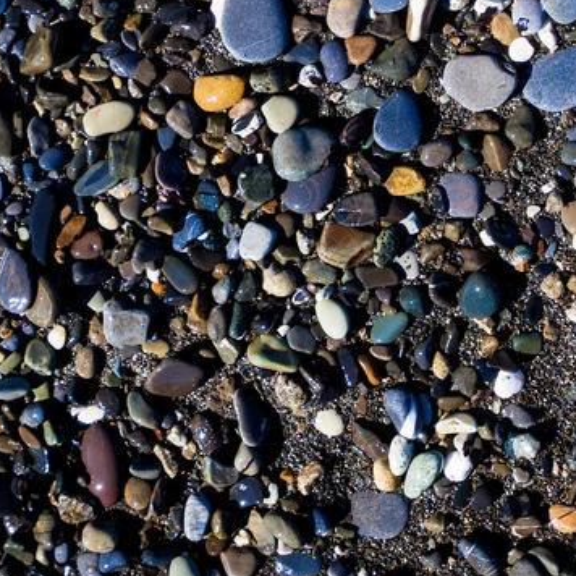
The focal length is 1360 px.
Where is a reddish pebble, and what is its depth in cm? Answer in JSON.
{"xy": [101, 465], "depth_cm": 63.3}
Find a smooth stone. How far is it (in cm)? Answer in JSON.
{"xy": [571, 78], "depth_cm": 61.8}
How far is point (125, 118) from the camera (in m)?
0.63
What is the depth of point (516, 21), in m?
0.62
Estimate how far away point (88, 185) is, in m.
0.63
